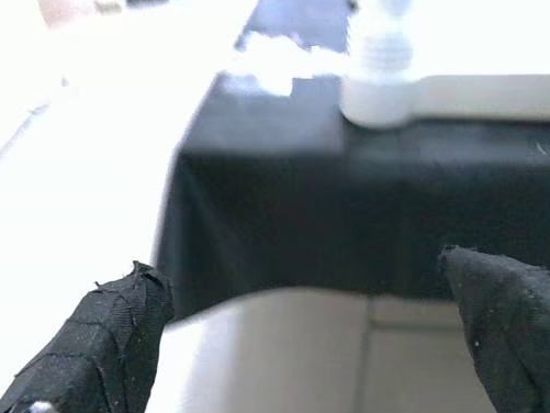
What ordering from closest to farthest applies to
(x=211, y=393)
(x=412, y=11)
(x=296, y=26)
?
(x=412, y=11), (x=296, y=26), (x=211, y=393)

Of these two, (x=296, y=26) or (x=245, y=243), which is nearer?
(x=245, y=243)

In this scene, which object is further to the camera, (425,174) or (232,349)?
(232,349)

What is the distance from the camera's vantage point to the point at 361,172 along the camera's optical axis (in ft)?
0.788

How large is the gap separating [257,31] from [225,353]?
2.248 ft

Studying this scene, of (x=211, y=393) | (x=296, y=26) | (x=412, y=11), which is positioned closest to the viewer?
(x=412, y=11)

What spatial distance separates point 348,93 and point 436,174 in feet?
0.231

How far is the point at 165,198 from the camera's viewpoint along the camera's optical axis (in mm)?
243

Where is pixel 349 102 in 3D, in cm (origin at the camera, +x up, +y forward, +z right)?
(6.1, 26.4, 4.4)

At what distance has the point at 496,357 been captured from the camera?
0.259 ft

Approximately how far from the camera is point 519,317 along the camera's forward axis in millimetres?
73

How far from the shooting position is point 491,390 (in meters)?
0.081

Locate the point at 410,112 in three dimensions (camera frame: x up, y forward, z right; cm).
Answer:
(5.6, 26.5, 8.1)

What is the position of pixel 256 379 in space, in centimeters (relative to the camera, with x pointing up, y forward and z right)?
(-33.7, 85.0, -3.5)

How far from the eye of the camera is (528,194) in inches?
9.16

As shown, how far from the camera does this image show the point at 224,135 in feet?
0.828

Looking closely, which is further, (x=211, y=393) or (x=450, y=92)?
(x=211, y=393)

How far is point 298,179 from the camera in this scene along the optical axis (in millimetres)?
242

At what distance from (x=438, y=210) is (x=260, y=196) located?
0.098m

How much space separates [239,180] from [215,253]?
4.7 cm

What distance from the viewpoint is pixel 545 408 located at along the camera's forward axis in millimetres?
65

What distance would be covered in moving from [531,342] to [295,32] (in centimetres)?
36.3

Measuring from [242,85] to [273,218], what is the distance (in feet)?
0.348
